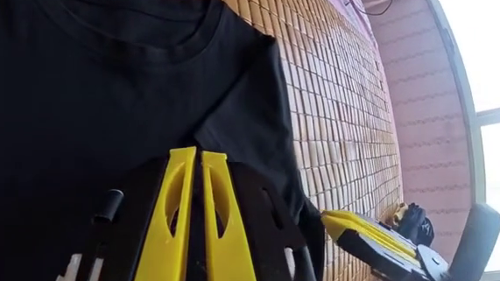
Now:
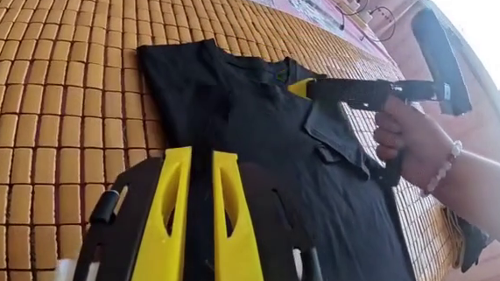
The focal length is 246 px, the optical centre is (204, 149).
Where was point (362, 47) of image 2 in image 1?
[344, 13]
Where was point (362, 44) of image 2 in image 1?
[345, 9]
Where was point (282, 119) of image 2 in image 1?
[139, 124]
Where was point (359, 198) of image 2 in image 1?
hidden
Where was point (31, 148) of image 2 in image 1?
out of view
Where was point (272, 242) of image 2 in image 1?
on the gripper
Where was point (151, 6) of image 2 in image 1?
out of view
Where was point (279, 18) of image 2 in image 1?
out of view
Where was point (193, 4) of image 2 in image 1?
out of view
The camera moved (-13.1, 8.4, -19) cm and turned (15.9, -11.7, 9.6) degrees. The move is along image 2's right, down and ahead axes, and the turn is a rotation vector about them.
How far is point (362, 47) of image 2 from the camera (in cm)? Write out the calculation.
Match in image 1: (344, 13)
Lens distortion: too large to triangulate
Estimated depth ~ 81.9 cm
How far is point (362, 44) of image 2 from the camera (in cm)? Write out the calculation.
Match in image 1: (345, 9)
Lens distortion: too large to triangulate
Estimated depth ~ 84.5 cm
